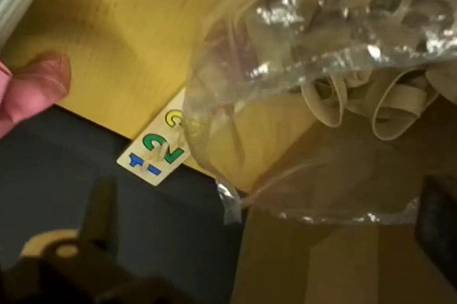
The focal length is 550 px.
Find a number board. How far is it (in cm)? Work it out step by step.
Location: (154, 148)
Opposite edges: (148, 124), (187, 160)
Span in the image = sqrt((187 - 148)^2 + (160 - 124)^2) = 53 px
Actual span: about 5.6 cm
Distance = focal length * actual span / span in the image = 550 * 5.6 / 53 = 58.1 cm
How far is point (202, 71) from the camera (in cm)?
21.0
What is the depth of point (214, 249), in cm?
60.0
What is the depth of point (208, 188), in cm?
61.1
